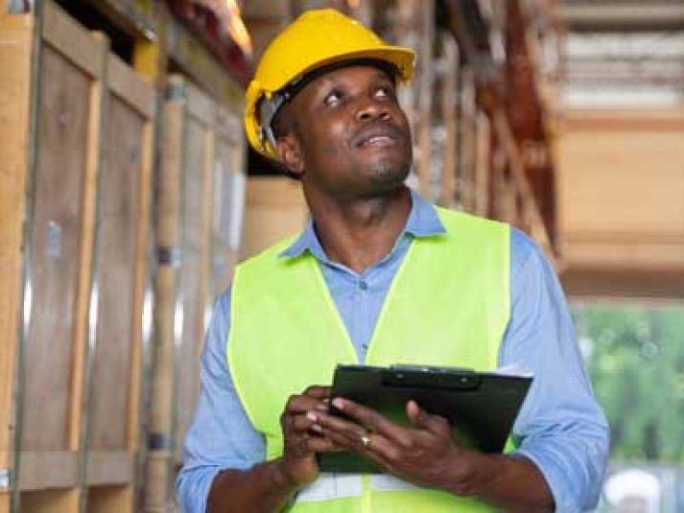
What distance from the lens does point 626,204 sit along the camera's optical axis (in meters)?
28.0

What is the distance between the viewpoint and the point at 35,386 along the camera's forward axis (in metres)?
6.22

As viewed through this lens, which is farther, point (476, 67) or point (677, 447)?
point (677, 447)

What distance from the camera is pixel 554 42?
2940cm

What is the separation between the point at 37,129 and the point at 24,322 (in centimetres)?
66

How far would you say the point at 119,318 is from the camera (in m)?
7.53

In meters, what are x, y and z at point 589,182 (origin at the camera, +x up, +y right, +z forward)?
(1.17, 3.91, 28.42)

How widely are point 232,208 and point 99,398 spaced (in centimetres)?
236

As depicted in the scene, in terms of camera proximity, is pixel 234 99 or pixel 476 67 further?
pixel 476 67

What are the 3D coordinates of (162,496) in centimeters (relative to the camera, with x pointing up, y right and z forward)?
(-109, -82, 816)

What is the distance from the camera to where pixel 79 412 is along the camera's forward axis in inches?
266

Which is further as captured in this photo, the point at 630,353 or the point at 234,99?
the point at 630,353

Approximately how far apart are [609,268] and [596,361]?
31310 millimetres

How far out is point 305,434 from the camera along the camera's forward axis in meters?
3.49

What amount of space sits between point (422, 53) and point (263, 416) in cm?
905

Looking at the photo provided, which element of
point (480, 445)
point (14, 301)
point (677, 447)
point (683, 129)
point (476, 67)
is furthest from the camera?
point (677, 447)

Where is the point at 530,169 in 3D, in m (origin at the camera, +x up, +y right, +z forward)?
(1.18, 2.55, 24.41)

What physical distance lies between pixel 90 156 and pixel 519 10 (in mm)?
13780

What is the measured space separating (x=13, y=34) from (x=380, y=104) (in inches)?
96.2

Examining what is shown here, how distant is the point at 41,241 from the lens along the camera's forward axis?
6240 millimetres

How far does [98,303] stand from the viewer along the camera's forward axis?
7061 millimetres

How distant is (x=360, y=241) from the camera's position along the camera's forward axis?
156 inches

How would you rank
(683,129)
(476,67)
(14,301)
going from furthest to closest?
1. (683,129)
2. (476,67)
3. (14,301)
